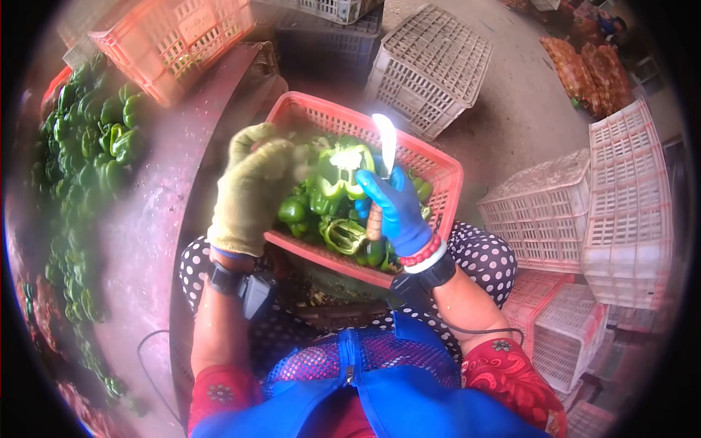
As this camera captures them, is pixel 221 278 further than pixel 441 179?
No

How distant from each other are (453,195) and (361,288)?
43.2 cm

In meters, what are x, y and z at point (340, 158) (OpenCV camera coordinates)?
(-0.010, -0.062, 0.295)

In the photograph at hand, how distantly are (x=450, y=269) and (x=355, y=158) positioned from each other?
19.9 centimetres

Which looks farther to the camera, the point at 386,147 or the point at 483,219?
the point at 483,219

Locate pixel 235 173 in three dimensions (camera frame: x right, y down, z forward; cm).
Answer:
(-12.7, -3.6, 22.7)

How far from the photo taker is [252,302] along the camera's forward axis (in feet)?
0.780

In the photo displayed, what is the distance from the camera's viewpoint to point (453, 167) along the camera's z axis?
541 millimetres

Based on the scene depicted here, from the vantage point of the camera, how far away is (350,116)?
53.4cm

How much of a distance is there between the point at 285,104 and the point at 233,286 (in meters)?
0.458

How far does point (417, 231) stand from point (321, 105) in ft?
1.310

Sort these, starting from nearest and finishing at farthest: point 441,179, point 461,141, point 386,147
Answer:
point 386,147 → point 441,179 → point 461,141

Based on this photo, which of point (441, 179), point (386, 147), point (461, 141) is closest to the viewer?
point (386, 147)

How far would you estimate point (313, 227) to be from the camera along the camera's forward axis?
0.597 m

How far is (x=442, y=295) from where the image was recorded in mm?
286

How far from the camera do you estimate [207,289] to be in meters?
0.232

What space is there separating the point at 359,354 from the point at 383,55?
72.0cm

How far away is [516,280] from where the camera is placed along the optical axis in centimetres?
78.1

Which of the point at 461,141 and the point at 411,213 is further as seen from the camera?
the point at 461,141

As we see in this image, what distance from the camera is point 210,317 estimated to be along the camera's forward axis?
0.723 feet

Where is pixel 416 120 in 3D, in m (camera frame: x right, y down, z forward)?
(0.254, -0.317, 0.771)

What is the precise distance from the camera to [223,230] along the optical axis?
0.774 feet

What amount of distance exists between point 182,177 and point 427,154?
0.584 m
